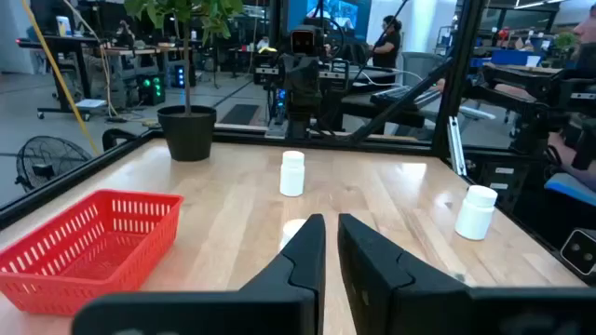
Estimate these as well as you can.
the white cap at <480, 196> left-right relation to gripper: right
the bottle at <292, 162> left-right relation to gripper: left
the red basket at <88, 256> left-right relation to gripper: left
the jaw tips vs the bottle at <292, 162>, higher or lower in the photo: lower
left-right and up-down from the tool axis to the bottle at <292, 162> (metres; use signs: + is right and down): -0.024, 0.100
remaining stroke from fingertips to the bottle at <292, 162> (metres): 0.373
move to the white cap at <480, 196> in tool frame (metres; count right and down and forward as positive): 0.232, 0.115, 0.272
